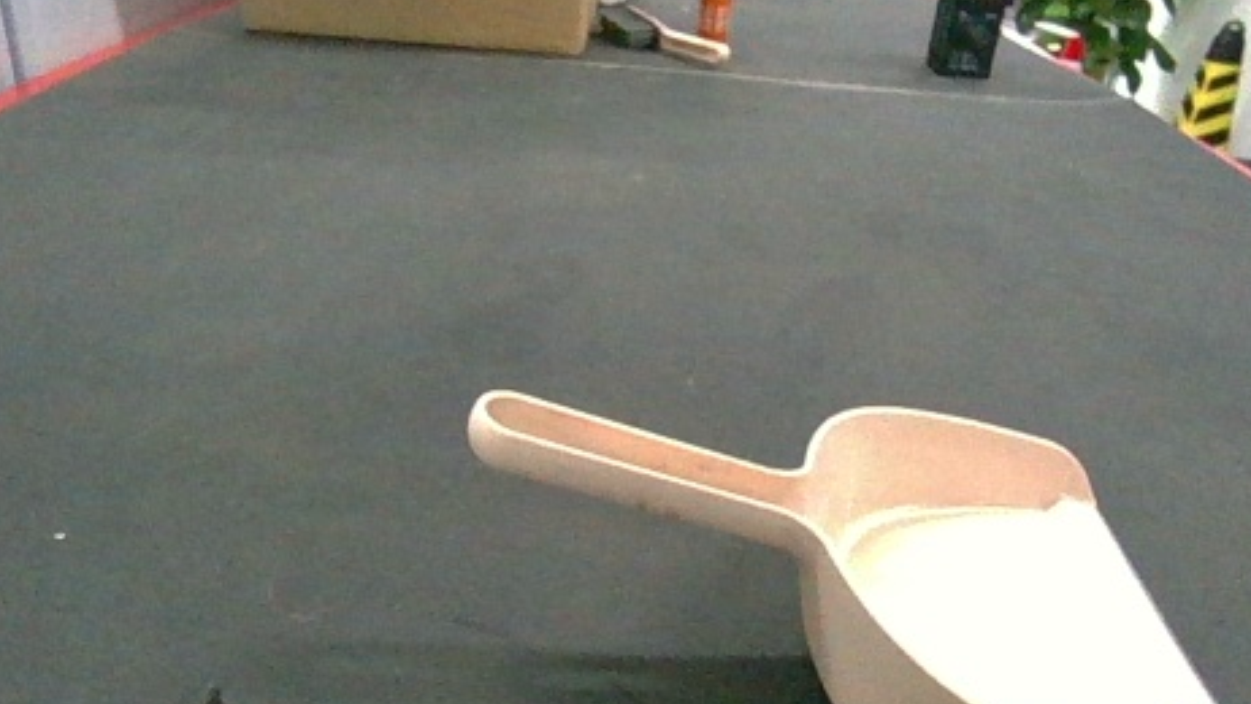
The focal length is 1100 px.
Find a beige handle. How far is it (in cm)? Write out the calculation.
Position in the image: (526, 437)
Endpoints: (469, 420), (797, 514)
Size in the image = sqrt((797 - 469)^2 + (514 - 420)^2) = 341 px
True size: about 11.8 cm
Depth = focal length * true size / size in the image = 1100 * 11.8 / 341 = 38.1 cm
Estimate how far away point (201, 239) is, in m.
0.79
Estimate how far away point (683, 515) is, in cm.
38.3
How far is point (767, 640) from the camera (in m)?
0.44
